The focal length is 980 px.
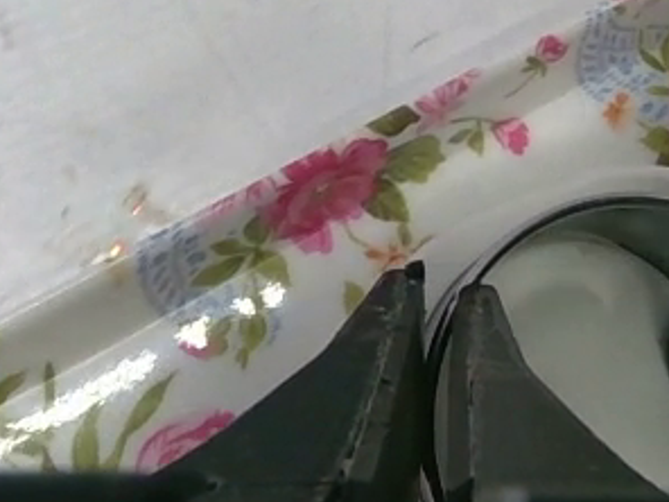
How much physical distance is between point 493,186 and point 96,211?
7.1cm

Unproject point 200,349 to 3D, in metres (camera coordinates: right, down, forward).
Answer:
(-0.022, 0.017, 0.175)

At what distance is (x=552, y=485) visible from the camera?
0.075m

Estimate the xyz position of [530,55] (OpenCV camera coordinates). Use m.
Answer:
(0.039, -0.038, 0.187)

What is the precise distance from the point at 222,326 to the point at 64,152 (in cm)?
4.1

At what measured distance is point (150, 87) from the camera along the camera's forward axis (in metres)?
0.181

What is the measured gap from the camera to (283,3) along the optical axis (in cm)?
18.5

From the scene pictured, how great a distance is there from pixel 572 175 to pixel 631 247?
18 mm

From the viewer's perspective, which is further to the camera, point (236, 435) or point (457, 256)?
point (457, 256)

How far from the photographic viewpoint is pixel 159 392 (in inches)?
6.85

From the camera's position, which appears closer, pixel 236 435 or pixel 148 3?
pixel 236 435

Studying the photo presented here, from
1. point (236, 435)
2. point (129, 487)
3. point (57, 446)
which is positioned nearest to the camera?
point (129, 487)

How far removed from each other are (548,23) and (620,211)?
4.2 cm

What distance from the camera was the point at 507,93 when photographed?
186mm

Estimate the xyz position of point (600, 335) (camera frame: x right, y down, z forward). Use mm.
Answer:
(49, 15, 176)

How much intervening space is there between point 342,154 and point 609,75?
0.056 meters

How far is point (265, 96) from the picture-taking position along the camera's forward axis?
0.599ft

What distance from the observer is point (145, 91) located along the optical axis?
7.12 inches

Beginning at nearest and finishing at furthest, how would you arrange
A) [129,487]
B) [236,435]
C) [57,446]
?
[129,487] → [236,435] → [57,446]

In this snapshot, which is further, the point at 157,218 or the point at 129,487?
the point at 157,218

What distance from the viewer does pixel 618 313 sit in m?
0.176

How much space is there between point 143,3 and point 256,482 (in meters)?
0.126

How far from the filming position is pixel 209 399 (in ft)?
0.572
